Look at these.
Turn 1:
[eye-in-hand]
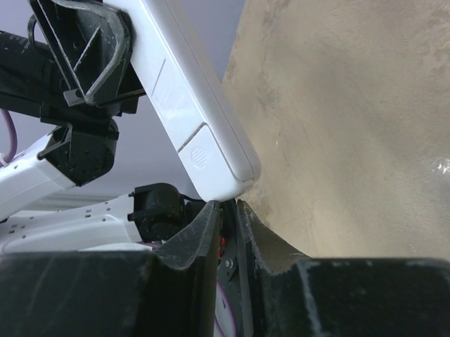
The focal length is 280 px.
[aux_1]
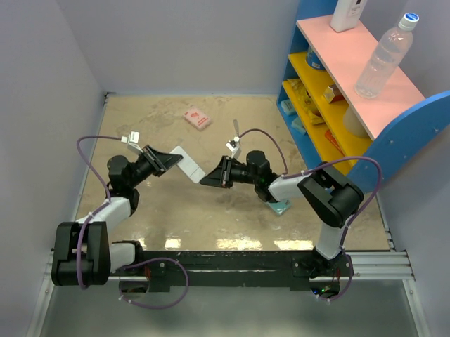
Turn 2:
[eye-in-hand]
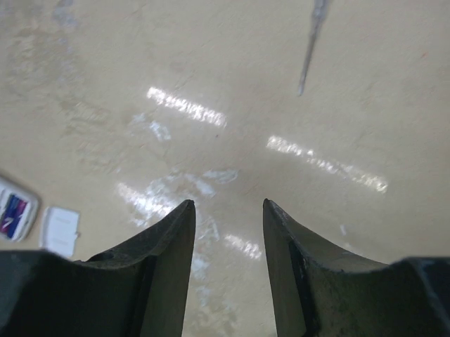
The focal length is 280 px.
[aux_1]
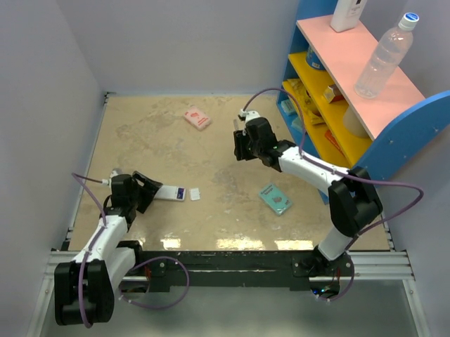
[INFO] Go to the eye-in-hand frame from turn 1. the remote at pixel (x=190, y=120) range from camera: 0.129 metres.
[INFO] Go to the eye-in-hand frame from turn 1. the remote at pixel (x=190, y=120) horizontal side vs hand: Left.
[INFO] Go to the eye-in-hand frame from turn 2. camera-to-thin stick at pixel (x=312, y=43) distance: 0.241 metres.
